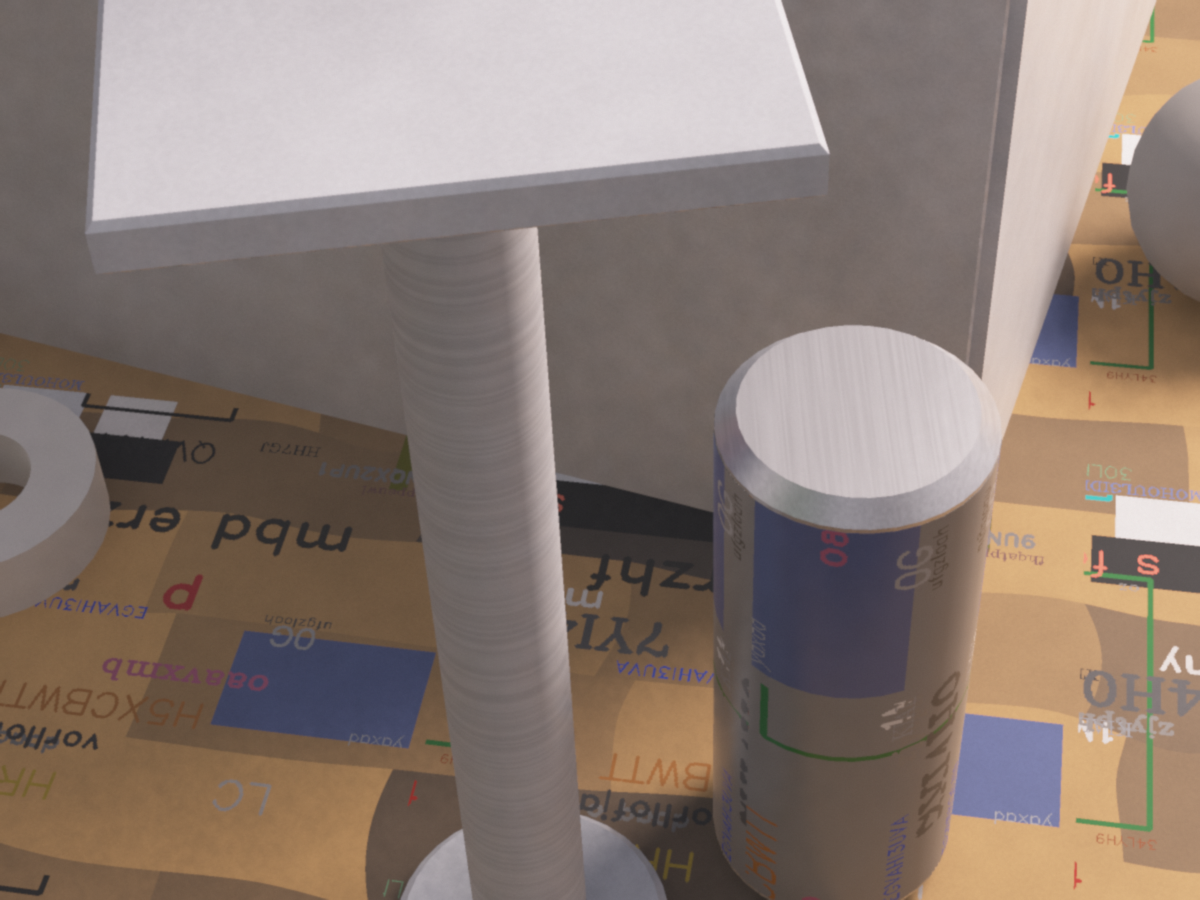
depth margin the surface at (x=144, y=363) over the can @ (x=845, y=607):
0.21 meters
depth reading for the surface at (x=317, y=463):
0.59 meters
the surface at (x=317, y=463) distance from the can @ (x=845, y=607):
0.22 meters
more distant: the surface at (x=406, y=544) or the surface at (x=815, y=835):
the surface at (x=406, y=544)
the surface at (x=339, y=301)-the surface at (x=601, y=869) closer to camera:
the surface at (x=601, y=869)
